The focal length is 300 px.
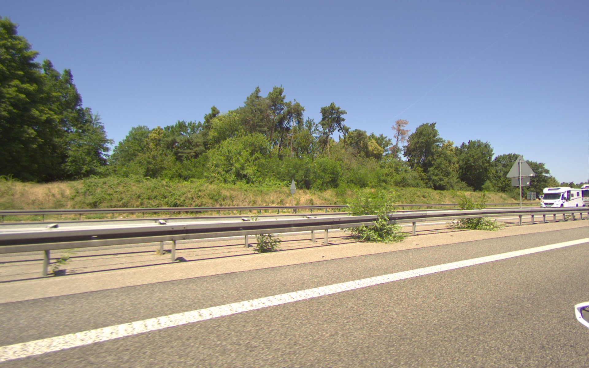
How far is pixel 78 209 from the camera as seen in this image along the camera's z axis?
21.2 metres

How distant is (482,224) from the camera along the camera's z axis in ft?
40.3

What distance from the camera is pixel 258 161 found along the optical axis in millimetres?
41936

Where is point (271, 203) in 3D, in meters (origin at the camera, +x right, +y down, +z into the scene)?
(-2.47, 1.59, 29.16)

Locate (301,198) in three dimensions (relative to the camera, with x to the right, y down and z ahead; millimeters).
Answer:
(522, 1371, 34372)

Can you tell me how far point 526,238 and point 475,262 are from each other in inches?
172

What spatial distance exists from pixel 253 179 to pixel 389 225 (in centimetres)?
2800

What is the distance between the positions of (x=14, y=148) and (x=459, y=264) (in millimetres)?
35606

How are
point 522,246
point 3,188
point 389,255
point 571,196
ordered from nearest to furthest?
point 389,255
point 522,246
point 3,188
point 571,196

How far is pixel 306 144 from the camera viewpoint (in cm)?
6899

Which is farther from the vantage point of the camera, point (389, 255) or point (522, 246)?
point (522, 246)

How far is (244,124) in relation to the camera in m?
48.8

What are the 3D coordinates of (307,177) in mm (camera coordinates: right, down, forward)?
(1316, -1091, 38225)

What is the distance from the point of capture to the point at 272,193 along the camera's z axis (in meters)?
33.8

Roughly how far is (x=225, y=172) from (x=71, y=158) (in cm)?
2237

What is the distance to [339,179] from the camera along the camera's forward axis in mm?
41992

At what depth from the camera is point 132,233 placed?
541 centimetres

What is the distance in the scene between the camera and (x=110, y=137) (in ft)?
125

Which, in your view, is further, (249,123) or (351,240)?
(249,123)

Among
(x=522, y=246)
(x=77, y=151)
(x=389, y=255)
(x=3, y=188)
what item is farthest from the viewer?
(x=77, y=151)

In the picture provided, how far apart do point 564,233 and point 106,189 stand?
29.1m

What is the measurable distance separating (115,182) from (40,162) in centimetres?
1039

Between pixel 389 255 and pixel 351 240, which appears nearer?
pixel 389 255
